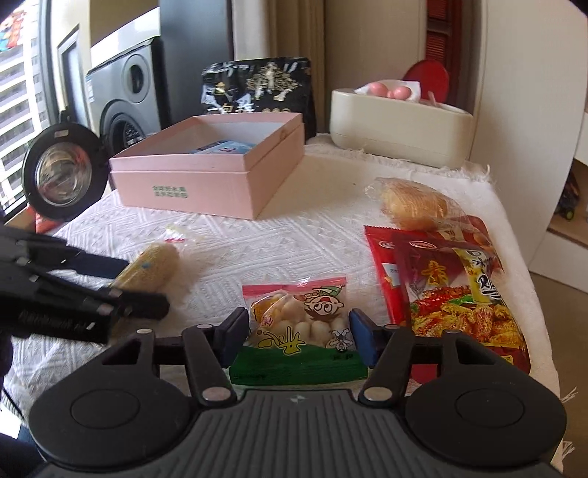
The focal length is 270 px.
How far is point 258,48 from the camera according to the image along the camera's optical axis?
0.463 metres

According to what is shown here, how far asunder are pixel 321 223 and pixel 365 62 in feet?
2.333

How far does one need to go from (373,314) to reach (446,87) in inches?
24.62

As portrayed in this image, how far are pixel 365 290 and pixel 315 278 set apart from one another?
39mm

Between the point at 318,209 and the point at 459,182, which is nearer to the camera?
the point at 318,209

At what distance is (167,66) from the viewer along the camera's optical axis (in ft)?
2.139

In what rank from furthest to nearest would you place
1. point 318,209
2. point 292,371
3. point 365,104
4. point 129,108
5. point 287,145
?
1. point 129,108
2. point 365,104
3. point 287,145
4. point 318,209
5. point 292,371

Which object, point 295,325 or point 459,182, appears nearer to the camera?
point 295,325

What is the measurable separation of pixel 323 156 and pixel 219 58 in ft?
1.379

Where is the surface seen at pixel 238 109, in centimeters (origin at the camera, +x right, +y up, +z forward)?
(-11.5, 26.8, 47.2)

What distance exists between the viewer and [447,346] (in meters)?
0.073

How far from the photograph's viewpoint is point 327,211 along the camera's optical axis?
0.918ft

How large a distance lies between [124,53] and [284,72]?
0.754m

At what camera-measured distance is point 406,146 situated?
15.29 inches

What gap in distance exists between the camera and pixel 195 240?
243mm

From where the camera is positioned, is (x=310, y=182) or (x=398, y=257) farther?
(x=310, y=182)

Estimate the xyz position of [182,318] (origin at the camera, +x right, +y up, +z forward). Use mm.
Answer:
(-80, -49, 173)

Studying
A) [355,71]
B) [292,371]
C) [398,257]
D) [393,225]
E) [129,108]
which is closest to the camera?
[292,371]

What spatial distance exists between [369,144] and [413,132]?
0.245 ft

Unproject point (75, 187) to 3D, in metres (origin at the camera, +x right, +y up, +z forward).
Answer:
(-1.058, 0.289, 0.961)

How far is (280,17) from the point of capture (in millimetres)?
460

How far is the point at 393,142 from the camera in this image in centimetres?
39.3

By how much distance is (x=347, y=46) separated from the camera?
66.3 centimetres
